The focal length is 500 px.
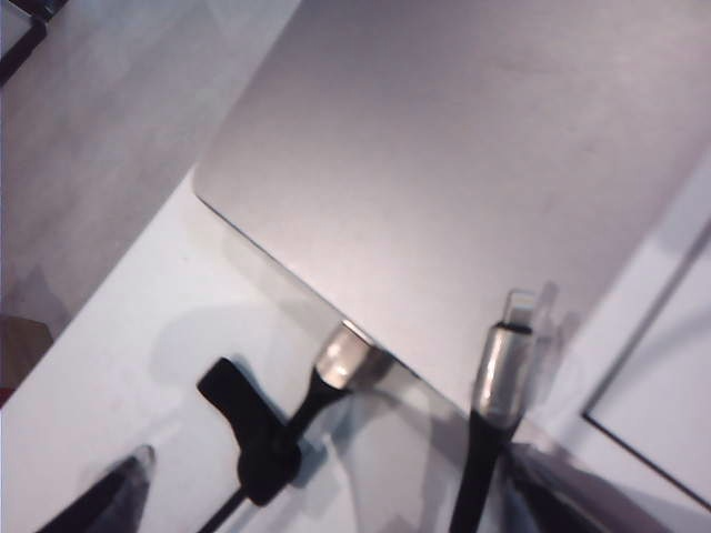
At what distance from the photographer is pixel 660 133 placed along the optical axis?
10.6cm

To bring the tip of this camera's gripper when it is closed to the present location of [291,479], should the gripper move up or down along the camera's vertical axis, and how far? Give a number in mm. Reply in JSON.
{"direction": "down", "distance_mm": 18}

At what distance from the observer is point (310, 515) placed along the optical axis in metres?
0.14

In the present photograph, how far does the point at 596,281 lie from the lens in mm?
104

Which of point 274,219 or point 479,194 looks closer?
point 479,194

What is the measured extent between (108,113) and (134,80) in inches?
5.09

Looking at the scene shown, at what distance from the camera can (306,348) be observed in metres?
0.16

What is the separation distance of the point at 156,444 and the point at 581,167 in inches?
6.19

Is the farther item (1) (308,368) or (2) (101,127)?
(2) (101,127)

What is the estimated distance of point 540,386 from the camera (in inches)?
4.07

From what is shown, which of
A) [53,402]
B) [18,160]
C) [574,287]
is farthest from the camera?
[18,160]

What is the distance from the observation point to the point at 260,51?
126.7cm

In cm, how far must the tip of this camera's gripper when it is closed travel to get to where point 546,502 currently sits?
4.1

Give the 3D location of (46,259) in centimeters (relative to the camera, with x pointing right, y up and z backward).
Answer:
(-91.9, 2.5, -146.1)

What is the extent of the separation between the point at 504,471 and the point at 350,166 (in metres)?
0.09

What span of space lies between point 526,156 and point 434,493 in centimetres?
8.4

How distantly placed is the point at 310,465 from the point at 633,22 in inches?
5.44

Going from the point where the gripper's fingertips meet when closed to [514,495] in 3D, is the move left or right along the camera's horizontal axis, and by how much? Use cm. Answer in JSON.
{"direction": "right", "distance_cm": 3.5}

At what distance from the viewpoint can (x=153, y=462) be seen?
0.561 feet

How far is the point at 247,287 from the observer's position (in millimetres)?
175

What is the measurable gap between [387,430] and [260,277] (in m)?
0.07

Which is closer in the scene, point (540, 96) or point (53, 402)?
point (540, 96)

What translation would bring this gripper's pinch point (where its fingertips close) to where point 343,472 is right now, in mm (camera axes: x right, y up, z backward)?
(4, -17, -42)

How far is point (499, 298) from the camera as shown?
112mm

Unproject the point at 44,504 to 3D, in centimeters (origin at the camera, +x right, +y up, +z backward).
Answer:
(-12.1, -9.0, -19.0)

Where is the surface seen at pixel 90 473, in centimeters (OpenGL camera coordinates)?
(-10.0, -7.5, -18.4)

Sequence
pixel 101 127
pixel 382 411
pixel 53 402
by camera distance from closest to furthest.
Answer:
pixel 382 411, pixel 53 402, pixel 101 127
